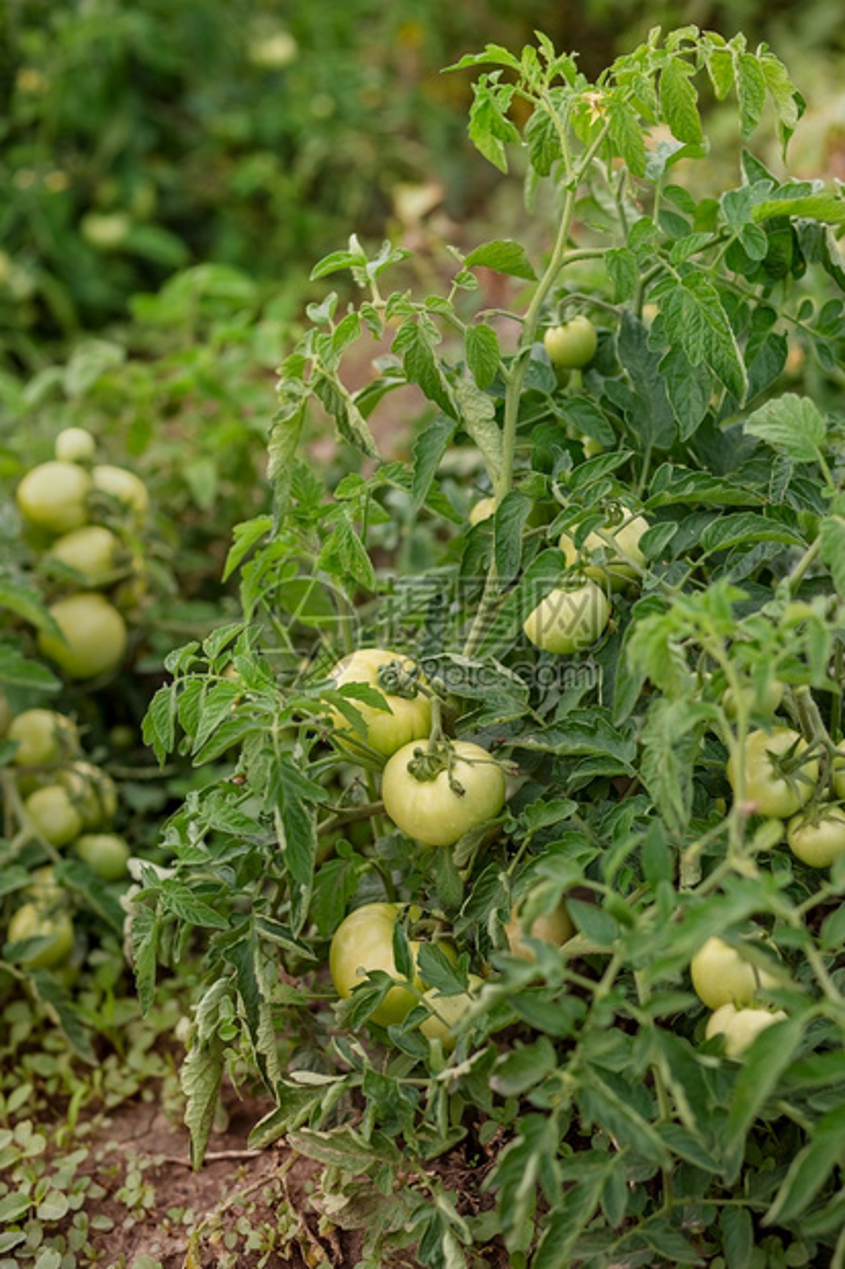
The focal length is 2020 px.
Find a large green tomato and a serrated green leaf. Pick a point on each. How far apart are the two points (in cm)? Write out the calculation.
Large green tomato: at (442, 793), depth ≈ 110.5 cm
Serrated green leaf: at (790, 426), depth ≈ 104.5 cm
Difference across the image ≈ 26.4 cm
Depth difference = 110.5 - 104.5 = 6.0 cm
Straight-line distance = sqrt(difference across the image^2 + depth difference^2) = sqrt(26.4^2 + 6.0^2) = 27.1 cm
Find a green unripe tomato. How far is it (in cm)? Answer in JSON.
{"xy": [371, 954], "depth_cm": 114.7}
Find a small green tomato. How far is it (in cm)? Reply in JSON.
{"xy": [569, 619], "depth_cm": 115.1}
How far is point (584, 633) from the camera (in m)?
1.155
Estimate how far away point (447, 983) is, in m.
1.088
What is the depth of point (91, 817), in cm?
145.0
